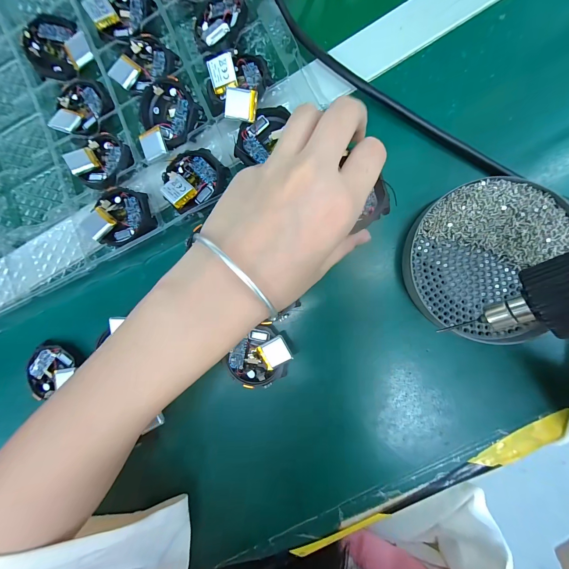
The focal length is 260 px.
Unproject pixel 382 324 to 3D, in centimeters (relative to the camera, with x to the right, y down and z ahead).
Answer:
(9.8, 4.0, 25.8)

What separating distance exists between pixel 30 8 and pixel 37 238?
0.744ft

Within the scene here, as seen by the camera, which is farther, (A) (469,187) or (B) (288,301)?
(A) (469,187)

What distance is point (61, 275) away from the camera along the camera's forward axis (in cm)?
22.9

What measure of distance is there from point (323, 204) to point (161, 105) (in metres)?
0.199

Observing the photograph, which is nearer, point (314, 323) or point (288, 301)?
point (288, 301)

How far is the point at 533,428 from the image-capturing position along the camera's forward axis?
0.613 ft

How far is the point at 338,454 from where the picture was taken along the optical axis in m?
0.254

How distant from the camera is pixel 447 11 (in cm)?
19.9

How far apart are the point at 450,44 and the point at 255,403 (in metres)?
0.351

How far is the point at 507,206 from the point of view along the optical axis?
178 millimetres

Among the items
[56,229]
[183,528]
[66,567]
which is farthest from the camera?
[56,229]

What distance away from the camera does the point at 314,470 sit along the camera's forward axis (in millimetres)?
251

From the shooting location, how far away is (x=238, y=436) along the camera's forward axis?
24.7 centimetres

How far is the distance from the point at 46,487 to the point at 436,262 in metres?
0.273

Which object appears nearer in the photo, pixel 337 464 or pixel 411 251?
pixel 411 251

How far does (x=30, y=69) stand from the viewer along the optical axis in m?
0.233

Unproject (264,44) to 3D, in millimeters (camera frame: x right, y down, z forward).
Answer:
(-16, -197, 211)

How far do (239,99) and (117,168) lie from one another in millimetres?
117

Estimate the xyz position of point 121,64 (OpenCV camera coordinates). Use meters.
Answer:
(-0.140, -0.189, 0.220)

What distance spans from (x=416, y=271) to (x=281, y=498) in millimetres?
240

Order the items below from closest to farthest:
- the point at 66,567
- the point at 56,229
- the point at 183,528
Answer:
the point at 66,567 < the point at 183,528 < the point at 56,229

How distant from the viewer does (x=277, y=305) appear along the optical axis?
5.17 inches
